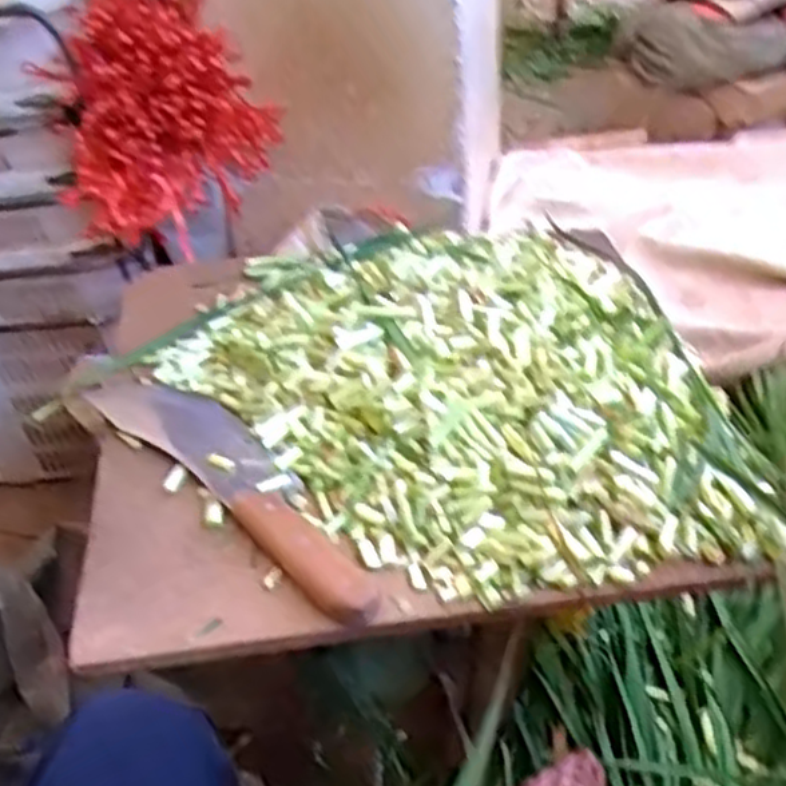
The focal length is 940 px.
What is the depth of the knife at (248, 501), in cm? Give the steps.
Opposite edges: (110, 380), (374, 613)
True size across the line of sight ≈ 24.8 cm
Size in pixels = √((374 - 110)² + (613 - 380)²) = 352 px
Distance from the camera = focal length × true size / size in pixels = 940 × 24.8 / 352 = 66.2 cm
